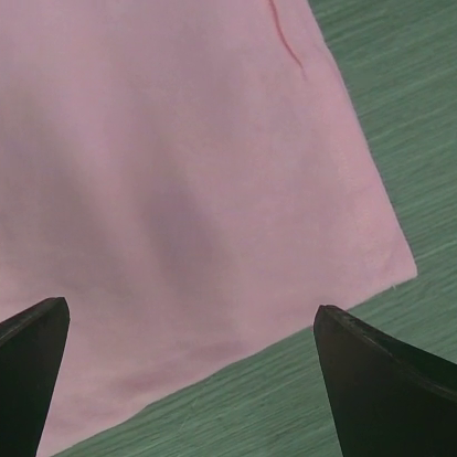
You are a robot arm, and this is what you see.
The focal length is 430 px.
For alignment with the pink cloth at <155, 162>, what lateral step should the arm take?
For the pink cloth at <155, 162>: 1.8 centimetres left.
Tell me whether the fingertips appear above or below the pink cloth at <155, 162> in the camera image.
The fingertips appear below the pink cloth at <155, 162> in the camera image.
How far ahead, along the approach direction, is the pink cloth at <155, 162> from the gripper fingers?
It's 9.0 centimetres.
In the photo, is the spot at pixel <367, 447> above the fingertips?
No.
